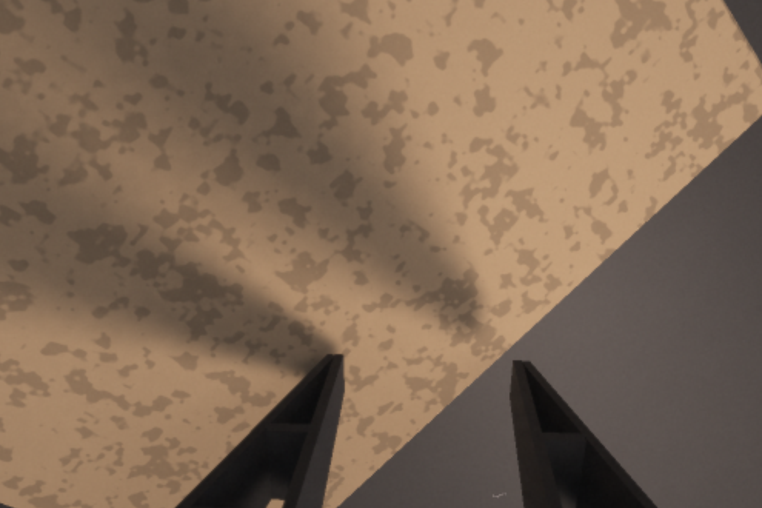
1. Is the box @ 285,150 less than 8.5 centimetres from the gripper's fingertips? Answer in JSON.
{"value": true}
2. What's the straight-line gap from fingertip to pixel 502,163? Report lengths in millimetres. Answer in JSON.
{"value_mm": 42}
